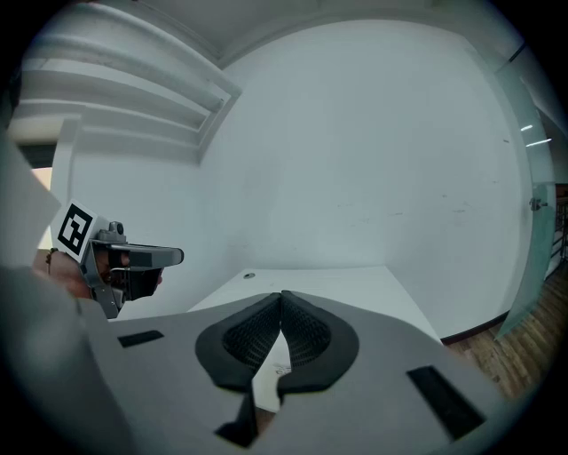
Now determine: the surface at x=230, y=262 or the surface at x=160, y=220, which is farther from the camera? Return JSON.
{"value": "surface at x=230, y=262"}
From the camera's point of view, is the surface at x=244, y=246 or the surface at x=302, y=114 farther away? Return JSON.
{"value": "surface at x=244, y=246"}
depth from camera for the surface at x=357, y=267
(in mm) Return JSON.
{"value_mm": 590}
